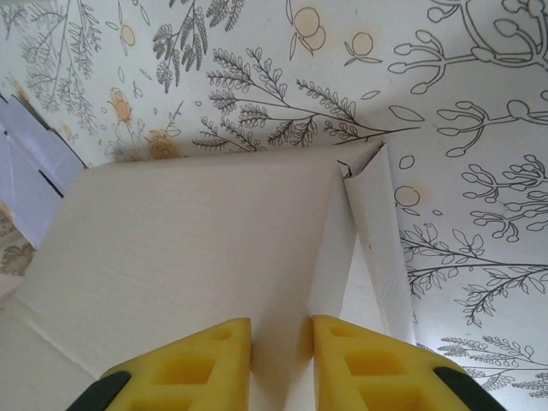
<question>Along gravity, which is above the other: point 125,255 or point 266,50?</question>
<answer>Point 125,255</answer>
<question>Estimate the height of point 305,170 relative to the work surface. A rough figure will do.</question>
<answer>1 in</answer>
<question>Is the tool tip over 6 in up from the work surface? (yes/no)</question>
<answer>No</answer>
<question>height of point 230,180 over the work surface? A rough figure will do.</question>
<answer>1 in</answer>
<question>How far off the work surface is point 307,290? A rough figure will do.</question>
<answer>2 in</answer>
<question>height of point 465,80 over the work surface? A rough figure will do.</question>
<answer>0 in</answer>
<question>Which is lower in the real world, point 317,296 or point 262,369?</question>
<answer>Point 317,296</answer>
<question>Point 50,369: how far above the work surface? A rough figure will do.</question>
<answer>4 in</answer>
